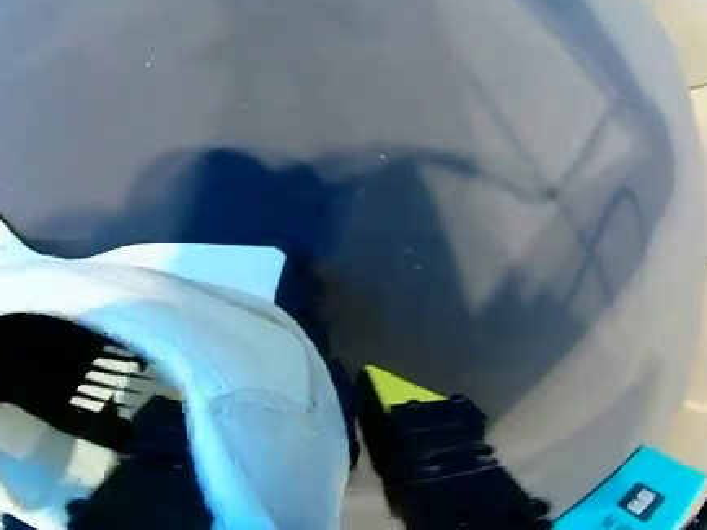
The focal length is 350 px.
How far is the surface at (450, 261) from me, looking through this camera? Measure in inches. 6.8
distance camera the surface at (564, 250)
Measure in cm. 19.9
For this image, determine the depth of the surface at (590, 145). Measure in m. 0.204
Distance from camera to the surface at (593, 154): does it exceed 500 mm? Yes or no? No.
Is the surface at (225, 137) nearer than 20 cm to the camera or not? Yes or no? Yes.
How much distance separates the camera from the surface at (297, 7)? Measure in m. 0.136
